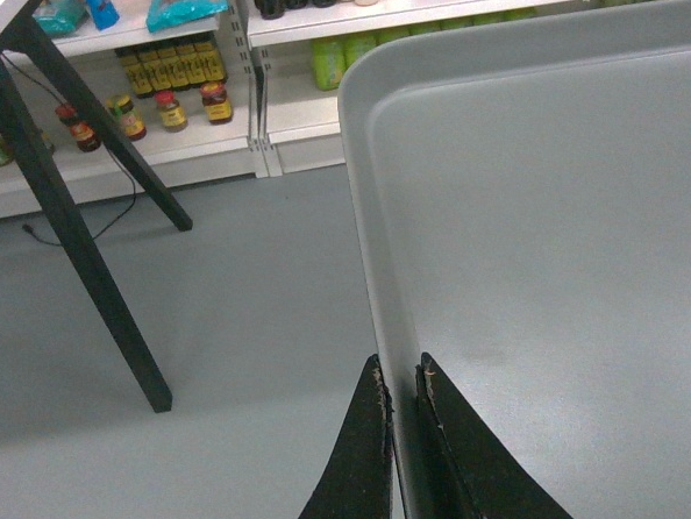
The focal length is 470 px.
[request] Q: distance between the spot at (266,97) and the shelf near (441,2)? Give it in centimeters. No need to be exact. Number only.
[reply] 61
[request] Can you estimate how far the checkout near (1,9) is from the spot at (555,155)? Give it in centimeters. No need to be exact. Number only.
[reply] 85
[request] camera to the checkout near (1,9) longer than camera to the spot at (555,155)? Return a boolean.
[reply] True
[request] Now determine: the shelf near (441,2) or the spot at (486,460), which is farther from the camera?
[reply] shelf near (441,2)
[request] Give me the range from the camera to the spot at (19,134). Give it in centimeters. No need to be exact. Number only.
[reply] 75
[request] Distance, the spot at (486,460) to the spot at (115,328)? Give it in centimeters. No need to be exact. Number only.
[reply] 100
[request] what is distance of the spot at (115,328) to the camera
Give it in centimeters. No need to be exact. Number only.
[reply] 94
